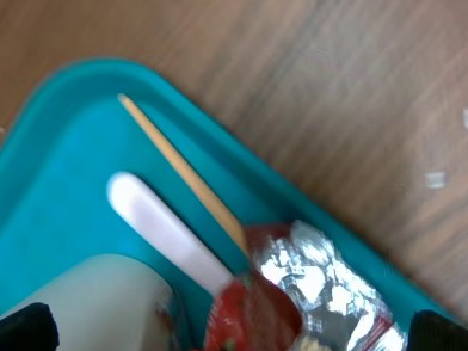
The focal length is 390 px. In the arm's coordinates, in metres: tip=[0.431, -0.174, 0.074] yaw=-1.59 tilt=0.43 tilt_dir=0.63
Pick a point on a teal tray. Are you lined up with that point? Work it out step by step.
Teal tray: pixel (38, 221)
Where the gripper would land: (250, 290)
Gap right in the picture ≈ -0.122 m
Gap up in the picture ≈ 0.003 m
Picture right, in the arm's axes = (cos(yaw), sin(yaw)) = (cos(-1.59), sin(-1.59)) = (-0.019, -1.000)
Picture up, in the arm's axes = (-sin(yaw), cos(yaw)) = (1.000, -0.019)
Move = gap right × picture right + gap up × picture up = -0.122 × (-0.019, -1.000) + 0.003 × (1.000, -0.019) = (0.005, 0.122) m
Goal = tip + move = (0.431, -0.174) + (0.005, 0.122) = (0.436, -0.052) m
Distance to move = √(0.005² + 0.122²) = 0.122 m
Lined up (within 0.02 m)? 0.122 ≥ 0.02, so no
